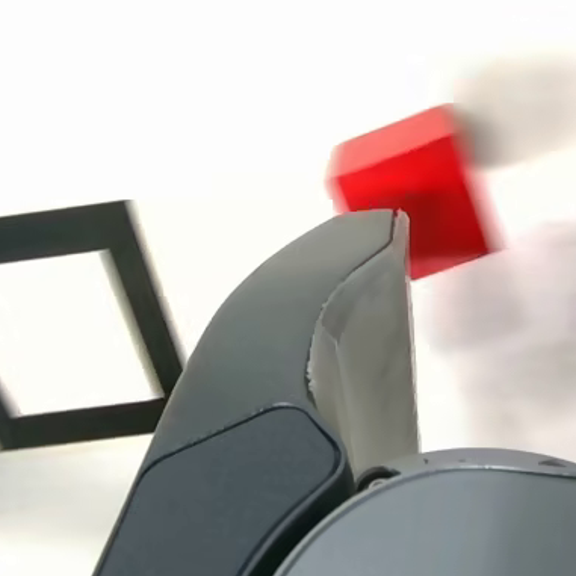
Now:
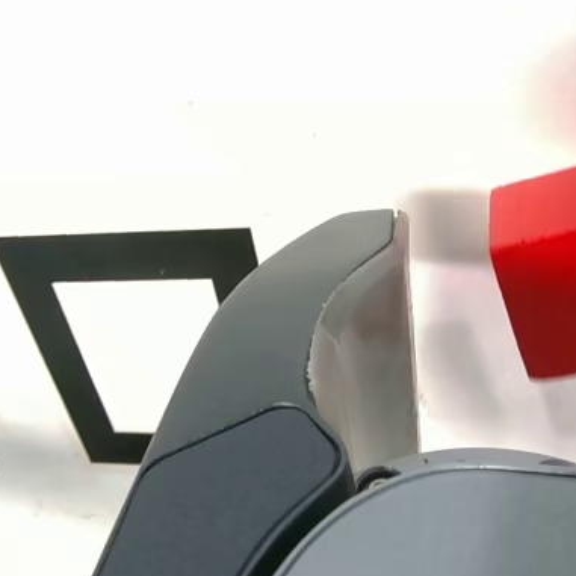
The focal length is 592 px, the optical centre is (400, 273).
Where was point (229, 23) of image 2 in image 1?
[91, 17]
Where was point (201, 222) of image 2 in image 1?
[85, 199]
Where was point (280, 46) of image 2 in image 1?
[140, 35]
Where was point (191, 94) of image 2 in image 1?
[63, 82]
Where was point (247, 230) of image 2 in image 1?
[124, 202]
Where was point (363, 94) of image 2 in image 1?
[217, 73]
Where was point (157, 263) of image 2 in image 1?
[47, 242]
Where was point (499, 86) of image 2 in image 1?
[329, 59]
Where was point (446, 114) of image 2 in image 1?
[289, 85]
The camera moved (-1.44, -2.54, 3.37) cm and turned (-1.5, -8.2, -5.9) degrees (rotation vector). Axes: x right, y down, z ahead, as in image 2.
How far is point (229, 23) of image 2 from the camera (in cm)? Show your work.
Match in image 1: (91, 17)
Lens distortion: small
With the camera's turn undone = (91, 17) rotated by (1.5, 8.2, 5.9) degrees = (216, -11)
Shift in y = -11 − 23 = -34 px
Pixels from centre = -11 − 273 = -284 px
Depth = (focal length × move down − pixels from centre × move ahead) ÷ shift = (592 × (-2.54) − (-284) × 3.37) ÷ (-34) = (-1503.68 − (-957.08)) ÷ (-34) = -546.6 ÷ (-34) = 16.1 cm
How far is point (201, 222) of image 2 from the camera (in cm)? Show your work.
Match in image 1: (85, 199)
Lens distortion: small
With the camera's turn undone = (85, 199) rotated by (1.5, 8.2, 5.9) degrees = (195, 162)
Shift in y = 162 − 222 = -60 px
Pixels from centre = 162 − 273 = -111 px
Depth = (focal length × move down − pixels from centre × move ahead) ÷ shift = (592 × (-2.54) − (-111) × 3.37) ÷ (-60) = (-1503.68 − (-374.07)) ÷ (-60) = -1129.61 ÷ (-60) = 18.8 cm
